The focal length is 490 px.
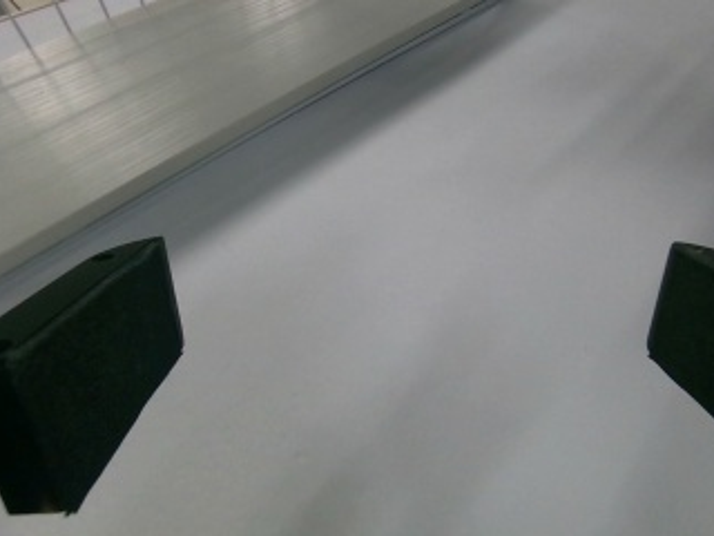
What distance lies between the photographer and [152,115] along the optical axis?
10.11 inches

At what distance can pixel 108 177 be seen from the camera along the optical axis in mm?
229

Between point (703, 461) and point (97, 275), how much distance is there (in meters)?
0.187

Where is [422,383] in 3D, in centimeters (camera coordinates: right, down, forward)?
(2.4, 4.2, 17.7)

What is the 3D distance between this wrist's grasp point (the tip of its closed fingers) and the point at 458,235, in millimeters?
114

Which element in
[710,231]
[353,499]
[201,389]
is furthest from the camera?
[710,231]

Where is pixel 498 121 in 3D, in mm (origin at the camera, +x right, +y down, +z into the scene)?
(80, -82, 269)

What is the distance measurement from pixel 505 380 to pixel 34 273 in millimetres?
201

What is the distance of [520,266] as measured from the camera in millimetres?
207

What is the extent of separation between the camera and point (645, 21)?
331 millimetres

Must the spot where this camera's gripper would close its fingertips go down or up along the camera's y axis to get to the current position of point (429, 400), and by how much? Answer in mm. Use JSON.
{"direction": "down", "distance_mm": 46}

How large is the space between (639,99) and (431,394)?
22.8cm

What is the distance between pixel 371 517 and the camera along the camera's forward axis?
5.94 inches

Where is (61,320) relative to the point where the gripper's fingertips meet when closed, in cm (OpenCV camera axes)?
(-5.4, 0.5, -4.6)

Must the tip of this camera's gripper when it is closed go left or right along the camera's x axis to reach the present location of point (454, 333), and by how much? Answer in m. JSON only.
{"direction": "right", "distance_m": 0.023}

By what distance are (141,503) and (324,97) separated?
0.224 m

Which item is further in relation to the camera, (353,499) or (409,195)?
(409,195)

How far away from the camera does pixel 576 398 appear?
171mm

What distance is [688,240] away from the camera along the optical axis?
0.213 meters

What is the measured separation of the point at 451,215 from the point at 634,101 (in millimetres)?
149

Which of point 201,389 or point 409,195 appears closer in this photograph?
point 201,389

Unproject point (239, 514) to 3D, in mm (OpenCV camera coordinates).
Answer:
(-37, 77, 153)

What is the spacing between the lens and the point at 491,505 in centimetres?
15.1

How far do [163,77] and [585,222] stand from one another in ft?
0.786

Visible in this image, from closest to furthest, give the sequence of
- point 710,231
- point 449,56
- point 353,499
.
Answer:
1. point 353,499
2. point 710,231
3. point 449,56

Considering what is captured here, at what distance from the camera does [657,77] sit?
291 mm

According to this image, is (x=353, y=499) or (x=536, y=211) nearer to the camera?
(x=353, y=499)
